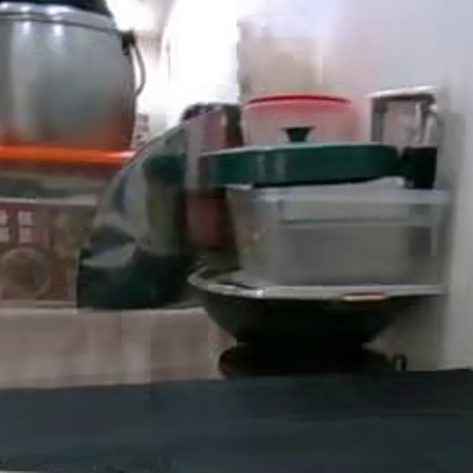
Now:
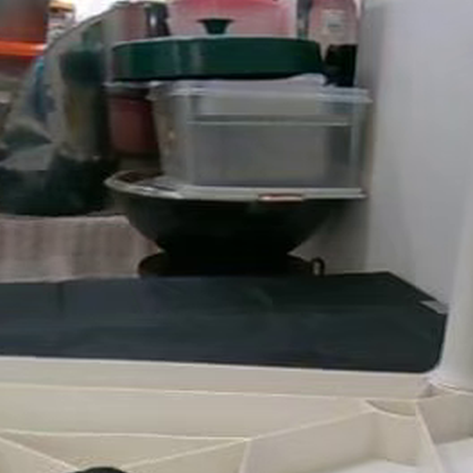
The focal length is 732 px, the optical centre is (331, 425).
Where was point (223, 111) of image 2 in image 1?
[307, 215]
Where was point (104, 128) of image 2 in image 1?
[183, 225]
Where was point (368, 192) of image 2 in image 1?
[447, 288]
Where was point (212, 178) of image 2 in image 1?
[295, 278]
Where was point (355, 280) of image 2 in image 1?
[443, 379]
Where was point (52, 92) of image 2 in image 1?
[136, 195]
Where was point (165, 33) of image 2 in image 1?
[241, 137]
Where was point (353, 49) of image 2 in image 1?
[433, 153]
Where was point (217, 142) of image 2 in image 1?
[301, 244]
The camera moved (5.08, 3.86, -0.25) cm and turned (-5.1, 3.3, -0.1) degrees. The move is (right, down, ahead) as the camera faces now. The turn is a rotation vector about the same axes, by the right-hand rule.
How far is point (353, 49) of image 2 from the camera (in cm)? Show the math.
In image 1: (433, 153)
Lens distortion: small
Corrected for the turn = (433, 153) rotated by (5.1, -3.3, 0.1) degrees = (394, 78)
Shift in x = 394 − 353 = 41 px
Pixels from centre = 394 − 331 = 63 px
Depth = (focal length × move right − pixels from centre × move ahead) ÷ shift = (732 × 5.08 − 63 × (-0.25)) ÷ 41 = (3718.56 − (-15.75)) ÷ 41 = 3734.31 ÷ 41 = 91.1 cm
